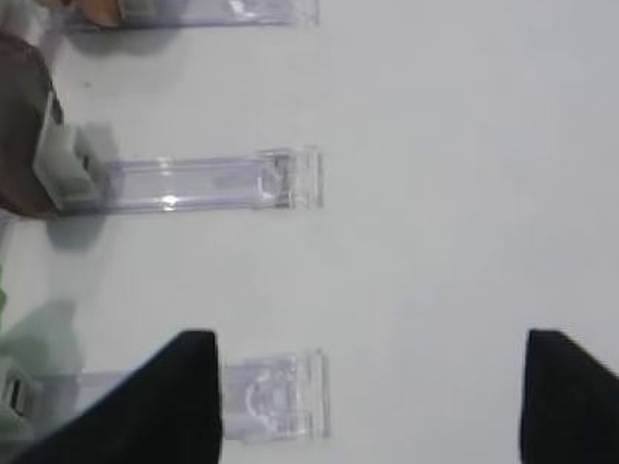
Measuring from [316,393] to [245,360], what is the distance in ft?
0.12

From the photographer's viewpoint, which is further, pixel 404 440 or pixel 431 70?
pixel 431 70

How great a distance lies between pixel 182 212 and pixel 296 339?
0.10 metres

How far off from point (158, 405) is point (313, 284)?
0.28m

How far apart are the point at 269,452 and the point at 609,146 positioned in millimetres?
255

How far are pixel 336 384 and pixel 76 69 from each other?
0.27m

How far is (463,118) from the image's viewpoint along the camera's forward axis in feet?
1.40

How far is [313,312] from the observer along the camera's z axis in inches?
14.07

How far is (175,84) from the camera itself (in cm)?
45.5

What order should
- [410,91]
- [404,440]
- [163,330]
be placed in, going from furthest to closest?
1. [410,91]
2. [163,330]
3. [404,440]

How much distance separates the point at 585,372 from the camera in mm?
98

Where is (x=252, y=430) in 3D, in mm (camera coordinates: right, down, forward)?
(-25, 87, 325)

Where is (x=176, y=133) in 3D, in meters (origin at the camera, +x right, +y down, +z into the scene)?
(-0.077, -0.057, 0.431)

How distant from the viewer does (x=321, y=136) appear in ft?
1.39

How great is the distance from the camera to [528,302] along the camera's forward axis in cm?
35.4

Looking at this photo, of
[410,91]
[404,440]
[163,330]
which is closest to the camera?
[404,440]

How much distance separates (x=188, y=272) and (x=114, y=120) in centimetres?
12.0

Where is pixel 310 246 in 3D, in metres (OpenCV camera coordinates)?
(0.001, 0.008, 0.380)

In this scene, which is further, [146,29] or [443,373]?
[146,29]

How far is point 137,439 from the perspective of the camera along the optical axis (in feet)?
0.28

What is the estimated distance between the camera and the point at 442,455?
0.31 meters

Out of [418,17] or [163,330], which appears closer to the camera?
[163,330]

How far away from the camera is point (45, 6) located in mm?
445
